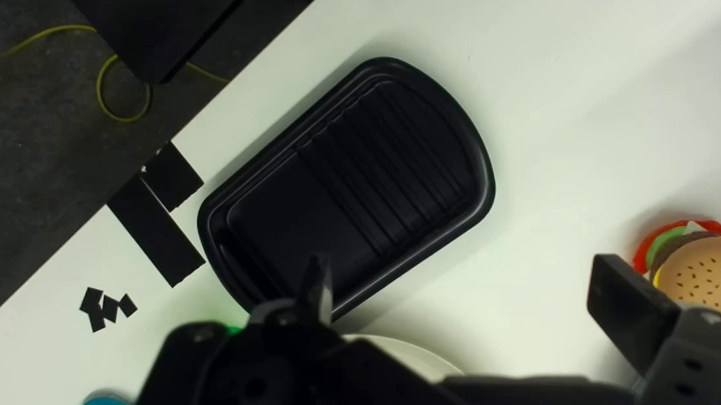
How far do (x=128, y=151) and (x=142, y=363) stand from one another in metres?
1.012

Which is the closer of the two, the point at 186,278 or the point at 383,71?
the point at 383,71

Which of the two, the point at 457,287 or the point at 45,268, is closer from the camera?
the point at 457,287

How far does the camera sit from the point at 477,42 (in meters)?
0.371

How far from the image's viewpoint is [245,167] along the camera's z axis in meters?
0.404

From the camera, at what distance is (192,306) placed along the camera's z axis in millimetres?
477

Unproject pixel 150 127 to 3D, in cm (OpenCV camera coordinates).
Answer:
(-58.4, -20.8, 134.2)

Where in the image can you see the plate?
[408, 355]

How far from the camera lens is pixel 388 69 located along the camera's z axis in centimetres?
36.4

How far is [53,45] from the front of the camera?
1351 mm

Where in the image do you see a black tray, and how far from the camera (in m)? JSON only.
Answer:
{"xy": [349, 181], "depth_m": 0.411}

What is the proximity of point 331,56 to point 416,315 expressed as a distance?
0.776ft

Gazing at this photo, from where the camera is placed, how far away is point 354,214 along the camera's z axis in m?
0.416

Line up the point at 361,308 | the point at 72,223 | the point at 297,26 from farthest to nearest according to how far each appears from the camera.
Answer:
the point at 72,223 > the point at 361,308 > the point at 297,26

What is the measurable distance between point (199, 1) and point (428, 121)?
21.3cm

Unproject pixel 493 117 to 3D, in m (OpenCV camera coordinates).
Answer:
(0.106, -0.067, 0.380)

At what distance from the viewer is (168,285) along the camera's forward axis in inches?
18.83

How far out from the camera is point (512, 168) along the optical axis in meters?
0.386

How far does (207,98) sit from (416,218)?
3.432 ft
